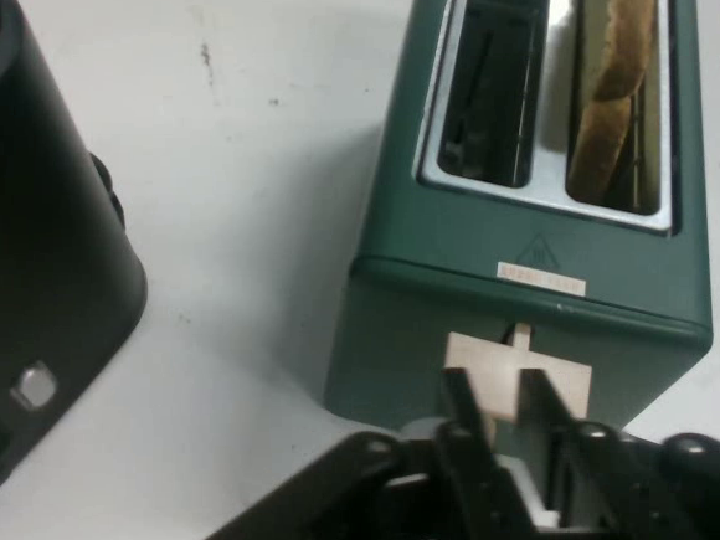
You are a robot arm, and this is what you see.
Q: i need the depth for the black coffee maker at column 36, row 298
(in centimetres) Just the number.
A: 31.4
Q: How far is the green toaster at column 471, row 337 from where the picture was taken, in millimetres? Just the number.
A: 276
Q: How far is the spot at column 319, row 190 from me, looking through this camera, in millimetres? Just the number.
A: 475
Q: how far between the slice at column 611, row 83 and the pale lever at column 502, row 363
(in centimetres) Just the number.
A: 10.8
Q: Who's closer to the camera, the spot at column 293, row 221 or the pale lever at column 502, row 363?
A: pale lever at column 502, row 363
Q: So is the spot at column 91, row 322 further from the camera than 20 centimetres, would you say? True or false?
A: true
